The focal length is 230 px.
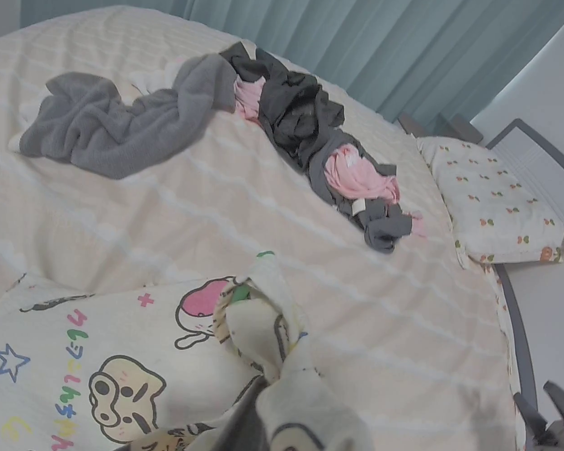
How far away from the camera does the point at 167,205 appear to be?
0.24 m

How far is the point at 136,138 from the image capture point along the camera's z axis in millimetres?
241

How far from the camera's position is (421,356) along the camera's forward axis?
0.869 feet

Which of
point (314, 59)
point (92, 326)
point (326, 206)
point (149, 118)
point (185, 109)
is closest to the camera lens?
point (92, 326)

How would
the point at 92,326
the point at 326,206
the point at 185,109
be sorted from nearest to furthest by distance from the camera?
the point at 92,326, the point at 185,109, the point at 326,206

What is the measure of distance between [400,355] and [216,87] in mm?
497

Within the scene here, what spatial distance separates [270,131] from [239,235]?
225mm

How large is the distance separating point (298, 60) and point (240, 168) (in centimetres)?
114.1

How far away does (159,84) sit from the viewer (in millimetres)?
338

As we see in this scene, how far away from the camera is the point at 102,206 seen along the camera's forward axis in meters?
0.21

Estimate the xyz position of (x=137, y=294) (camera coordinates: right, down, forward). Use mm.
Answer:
(-103, 47, 145)

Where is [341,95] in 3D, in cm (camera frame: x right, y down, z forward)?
(23.7, -53.2, 88.8)

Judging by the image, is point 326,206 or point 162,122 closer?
point 162,122

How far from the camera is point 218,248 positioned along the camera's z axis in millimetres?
240

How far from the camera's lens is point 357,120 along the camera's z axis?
743mm

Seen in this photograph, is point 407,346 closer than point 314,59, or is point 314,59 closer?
point 407,346

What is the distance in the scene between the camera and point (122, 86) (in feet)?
1.15

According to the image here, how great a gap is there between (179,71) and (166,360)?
0.42 metres

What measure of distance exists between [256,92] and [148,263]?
359 millimetres

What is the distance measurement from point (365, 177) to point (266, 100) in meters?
0.22

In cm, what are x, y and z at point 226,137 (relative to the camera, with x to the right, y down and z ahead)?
(-8.9, -14.5, 37.0)

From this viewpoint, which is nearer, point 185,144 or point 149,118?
point 149,118

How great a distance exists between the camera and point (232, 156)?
345 mm
